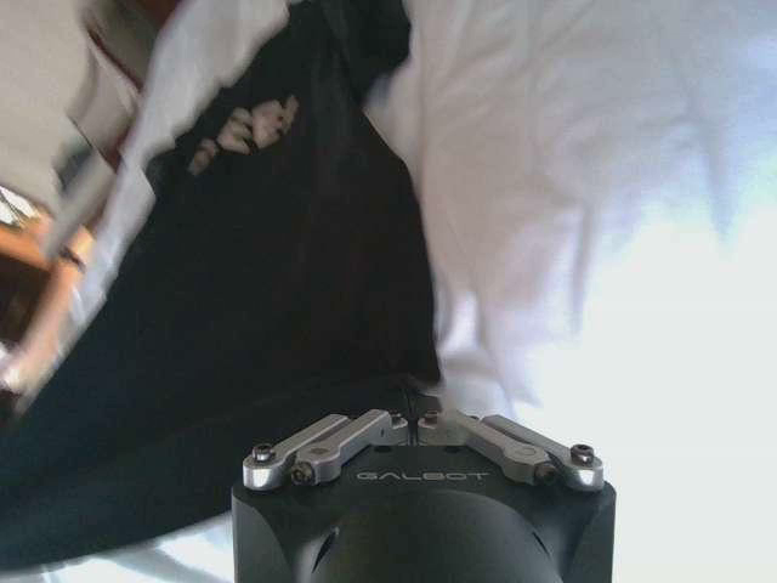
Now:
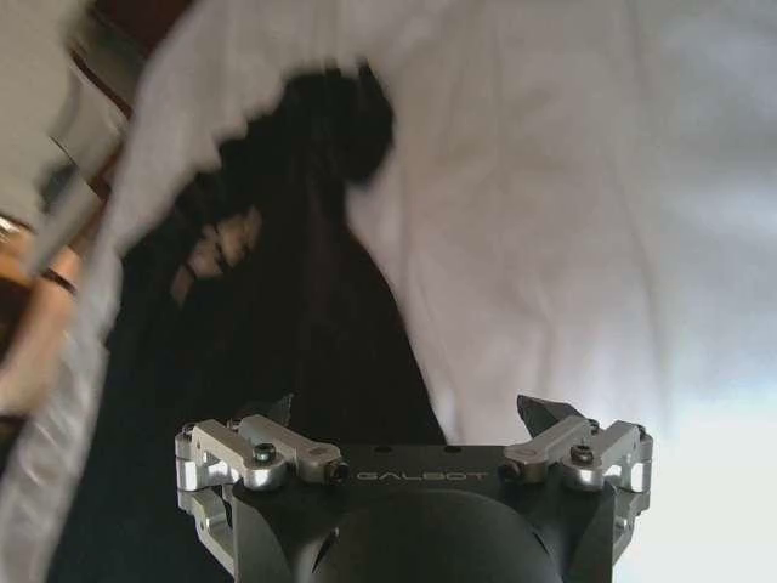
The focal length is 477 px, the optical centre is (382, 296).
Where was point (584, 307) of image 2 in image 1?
[628, 182]
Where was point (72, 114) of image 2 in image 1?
[89, 94]
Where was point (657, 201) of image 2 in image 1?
[718, 55]
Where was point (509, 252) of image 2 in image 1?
[539, 136]
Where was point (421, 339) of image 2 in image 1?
[439, 241]
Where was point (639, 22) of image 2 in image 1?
out of view
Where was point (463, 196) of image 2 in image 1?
[487, 88]
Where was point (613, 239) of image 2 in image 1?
[663, 105]
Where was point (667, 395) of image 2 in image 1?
[730, 267]
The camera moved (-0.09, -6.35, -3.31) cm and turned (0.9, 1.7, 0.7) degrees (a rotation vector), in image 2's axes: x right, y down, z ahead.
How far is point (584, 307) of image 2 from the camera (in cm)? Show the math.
Match in image 1: (628, 182)
Lens distortion: small
With the camera's turn undone = (628, 182) rotated by (-0.9, -1.7, -0.7) degrees = (608, 189)
Disparity in y = 189 - 307 = -118 px
Pixels from centre = 189 - 296 = -107 px
Depth = (focal length * move down - pixels from centre * move ahead) / disparity = (477 * (-6.35) - (-107) * (-3.31)) / (-118) = (-3028.95 - 354.17) / (-118) = -3383.12 / (-118) = 28.7 cm
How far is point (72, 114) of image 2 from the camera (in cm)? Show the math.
Match in image 1: (89, 94)
Lens distortion: small
With the camera's turn undone = (89, 94) rotated by (-0.9, -1.7, -0.7) degrees = (69, 103)
Disparity in y = 103 - 114 = -11 px
Pixels from centre = 103 - 296 = -193 px
Depth = (focal length * move down - pixels from centre * move ahead) / disparity = (477 * (-6.35) - (-193) * (-3.31)) / (-11) = (-3028.95 - 638.83) / (-11) = -3667.78 / (-11) = 333.4 cm
